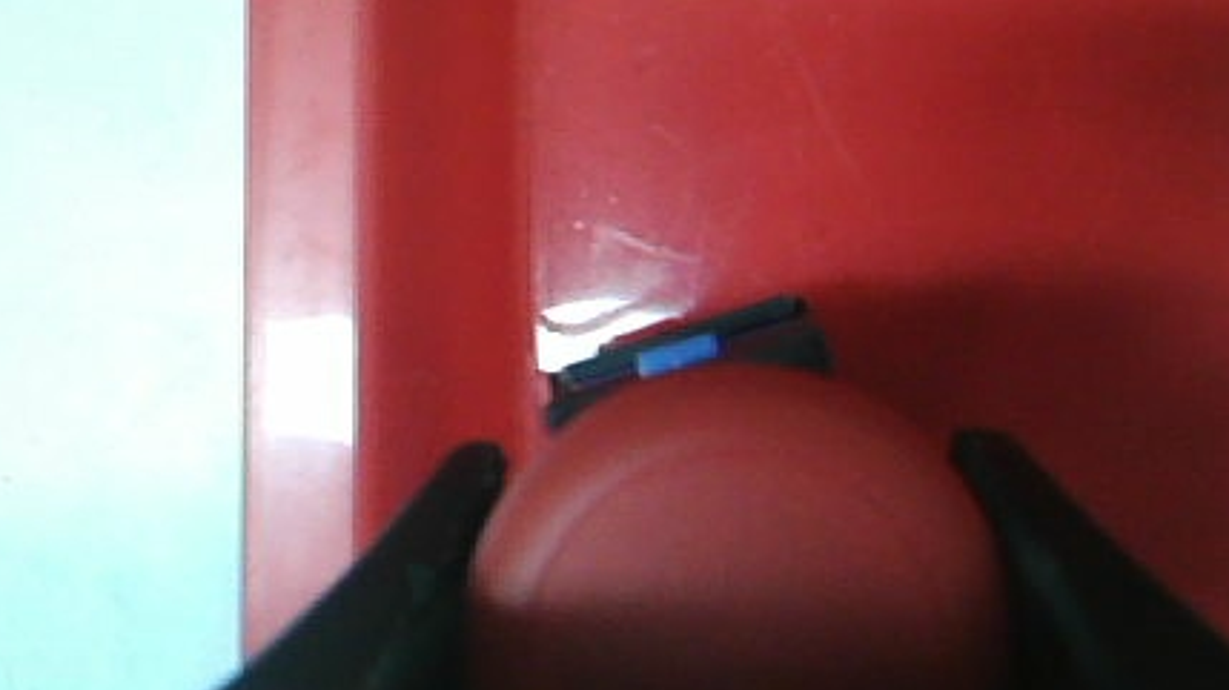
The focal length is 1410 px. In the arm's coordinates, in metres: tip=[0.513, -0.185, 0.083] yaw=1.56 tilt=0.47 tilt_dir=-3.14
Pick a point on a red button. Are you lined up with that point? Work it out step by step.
Red button: at (734, 628)
Spot straight below the gripper: (760, 552)
Gap right in the image ≈ -0.001 m
Gap up in the image ≈ -0.001 m
Image right, in the arm's axes = (cos(yaw), sin(yaw)) = (cos(1.56), sin(1.56)) = (0.011, 1.000)
Image up, in the arm's axes = (-sin(yaw), cos(yaw)) = (-1.000, 0.011)
Move = gap right × image right + gap up × image up = -0.001 × (0.011, 1.000) + (-0.001) × (-1.000, 0.011) = (0.001, -0.001) m
Goal = tip + move = (0.513, -0.185) + (0.001, -0.001) = (0.514, -0.186) m
Distance to move = √(0.001² + (-0.001)²) = 0.001 m
Lined up (within 0.02 m)? 0.001 < 0.02, so yes
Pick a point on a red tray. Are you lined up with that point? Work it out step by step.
Red tray: at (1107, 27)
Spot straight below the gripper: (760, 552)
Gap right in the image ≈ 0.044 m
Gap up in the image ≈ 0.053 m
Image right, in the arm's axes = (cos(yaw), sin(yaw)) = (cos(1.56), sin(1.56)) = (0.011, 1.000)
Image up, in the arm's axes = (-sin(yaw), cos(yaw)) = (-1.000, 0.011)
Move = gap right × image right + gap up × image up = 0.044 × (0.011, 1.000) + 0.053 × (-1.000, 0.011) = (-0.053, 0.045) m
Goal = tip + move = (0.513, -0.185) + (-0.053, 0.045) = (0.460, -0.140) m
Distance to move = √((-0.053)² + 0.045²) = 0.070 m
Lined up (within 0.02 m)? 0.070 ≥ 0.02, so no
